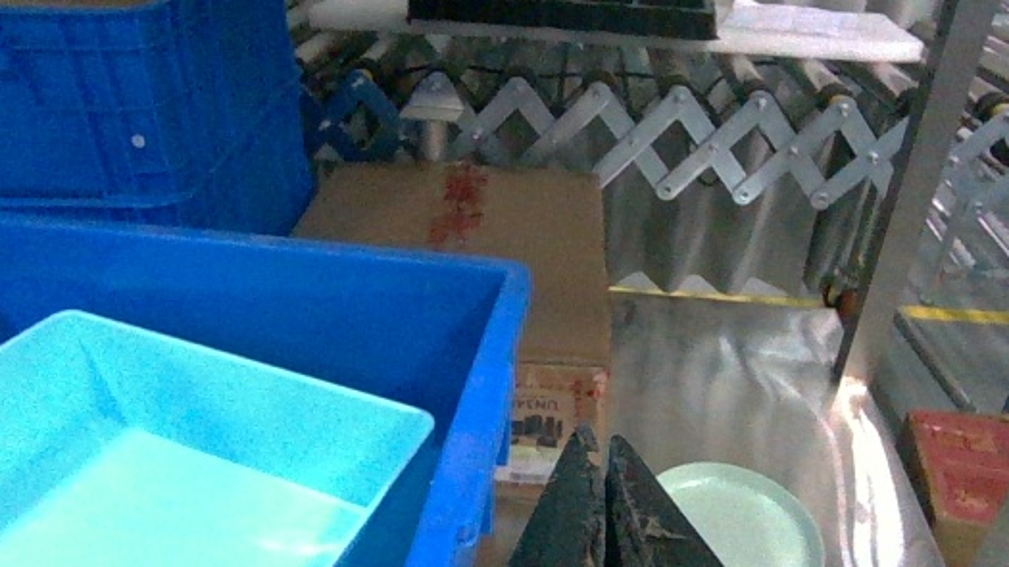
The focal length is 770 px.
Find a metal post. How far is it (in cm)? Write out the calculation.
Pixel: (927, 97)
Endpoints: (907, 124), (953, 138)
Size in pixels = √((953 − 907)² + (138 − 124)²) = 48 px
Physical size ≈ 4.8 cm
Distance = focal length × physical size ÷ size in pixels = 770 × 4.8 ÷ 48 = 77.0 cm
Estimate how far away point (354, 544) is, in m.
0.408
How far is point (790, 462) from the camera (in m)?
0.880
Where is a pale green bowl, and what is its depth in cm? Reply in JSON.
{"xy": [740, 529], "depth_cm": 79.3}
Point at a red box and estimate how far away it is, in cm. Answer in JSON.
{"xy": [984, 458], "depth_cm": 97.0}
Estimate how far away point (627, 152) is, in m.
1.098
